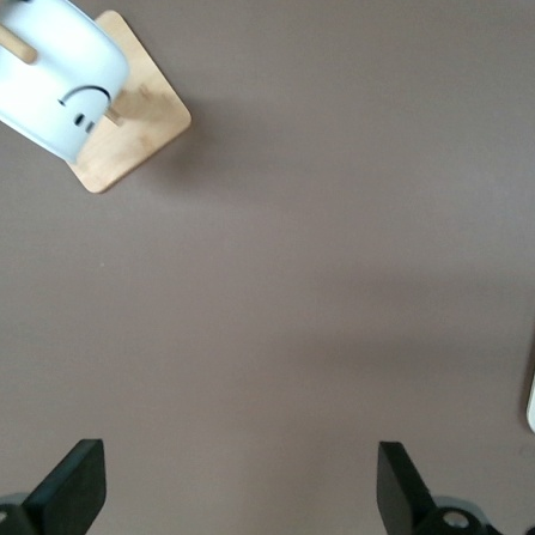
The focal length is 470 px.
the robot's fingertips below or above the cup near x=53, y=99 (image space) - below
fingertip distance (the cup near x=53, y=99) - 271 mm
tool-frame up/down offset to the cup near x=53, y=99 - up 176 mm
